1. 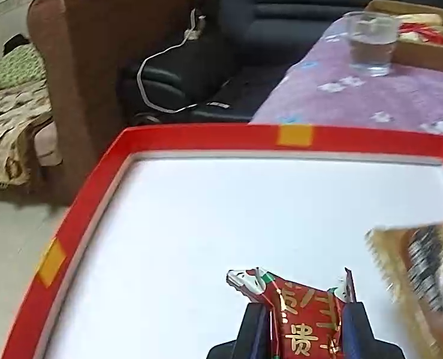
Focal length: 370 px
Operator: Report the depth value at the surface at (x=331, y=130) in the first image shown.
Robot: Approx. 0.259 m.
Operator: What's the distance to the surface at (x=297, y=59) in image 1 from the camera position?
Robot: Approx. 1.428 m.
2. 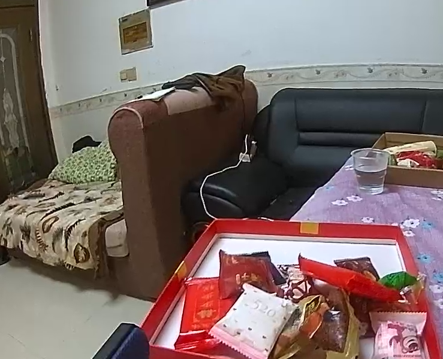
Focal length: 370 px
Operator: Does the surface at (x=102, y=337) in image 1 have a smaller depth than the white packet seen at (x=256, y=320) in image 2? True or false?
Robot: True.
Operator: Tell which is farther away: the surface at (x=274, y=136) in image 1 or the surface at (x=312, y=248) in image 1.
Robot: The surface at (x=274, y=136) in image 1.
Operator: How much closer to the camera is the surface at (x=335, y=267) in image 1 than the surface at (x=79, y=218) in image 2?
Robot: 1.645 m.
